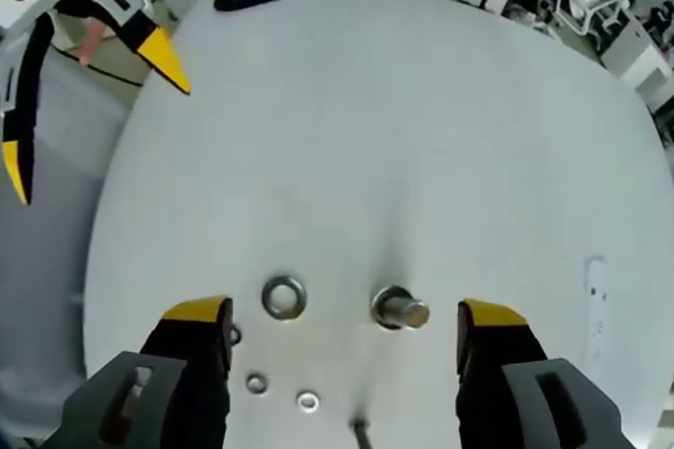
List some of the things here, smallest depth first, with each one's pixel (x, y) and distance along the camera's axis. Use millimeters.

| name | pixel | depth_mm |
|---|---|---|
| metal bolt | [395, 308] | 160 |
| metal ring | [308, 401] | 169 |
| metal ring | [258, 384] | 173 |
| metal ring | [271, 308] | 198 |
| metal ring | [382, 295] | 202 |

